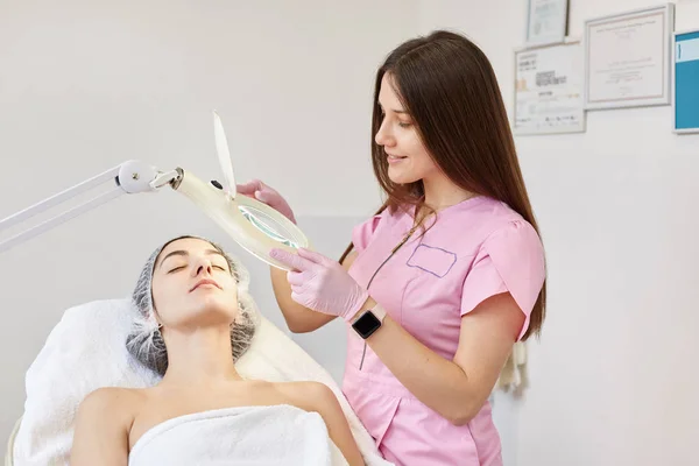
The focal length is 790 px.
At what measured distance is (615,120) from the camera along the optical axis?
212 cm

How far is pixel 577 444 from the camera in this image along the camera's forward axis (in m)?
2.27

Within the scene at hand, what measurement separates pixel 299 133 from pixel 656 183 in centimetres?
106

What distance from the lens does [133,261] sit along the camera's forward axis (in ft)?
7.13

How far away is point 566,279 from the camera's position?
2285 mm

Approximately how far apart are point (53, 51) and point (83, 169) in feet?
1.01

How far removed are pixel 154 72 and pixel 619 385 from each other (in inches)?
60.0

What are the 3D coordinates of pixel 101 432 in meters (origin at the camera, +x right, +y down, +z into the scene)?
(-0.45, 0.36, 1.43)

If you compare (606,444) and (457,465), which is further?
(606,444)

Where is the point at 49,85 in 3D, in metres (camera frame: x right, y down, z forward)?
(-0.77, -0.38, 2.02)

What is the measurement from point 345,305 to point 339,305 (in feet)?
0.04

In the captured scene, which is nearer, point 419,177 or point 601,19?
point 419,177

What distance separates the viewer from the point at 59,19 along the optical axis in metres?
2.03

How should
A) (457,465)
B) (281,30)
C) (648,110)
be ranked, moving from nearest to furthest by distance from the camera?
(457,465) < (648,110) < (281,30)

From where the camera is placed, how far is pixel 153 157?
2.19 m

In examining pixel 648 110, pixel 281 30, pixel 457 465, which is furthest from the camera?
pixel 281 30

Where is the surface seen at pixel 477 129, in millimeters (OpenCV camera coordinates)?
(231, -187, 1435)

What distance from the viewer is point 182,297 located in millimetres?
1640

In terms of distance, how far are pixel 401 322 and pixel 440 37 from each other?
538 millimetres

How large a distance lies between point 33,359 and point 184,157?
0.67 metres

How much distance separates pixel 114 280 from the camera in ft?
7.04

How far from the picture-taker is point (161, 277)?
1.69 m
